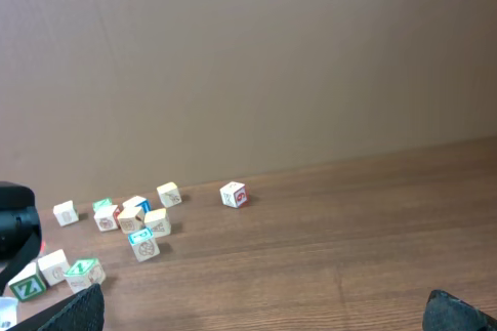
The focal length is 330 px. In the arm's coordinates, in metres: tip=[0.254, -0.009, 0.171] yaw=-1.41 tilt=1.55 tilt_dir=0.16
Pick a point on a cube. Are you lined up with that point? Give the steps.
Cube: at (86, 275)
Going straight down, the gripper lands: below the picture
Gap right in the picture ≈ -0.243 m
Gap up in the picture ≈ 0.238 m
Picture right, in the arm's axes = (cos(yaw), sin(yaw)) = (cos(-1.41), sin(-1.41)) = (0.160, -0.987)
Picture up, in the arm's axes = (-sin(yaw), cos(yaw)) = (0.987, 0.160)
Move = gap right × picture right + gap up × picture up = -0.243 × (0.160, -0.987) + 0.238 × (0.987, 0.160) = (0.196, 0.278) m
Target = tip + move = (0.254, -0.009) + (0.196, 0.278) = (0.450, 0.269) m
Length of the move = √(0.196² + 0.278²) = 0.340 m
Lined up (within 0.02 m)? 0.340 ≥ 0.02, so no
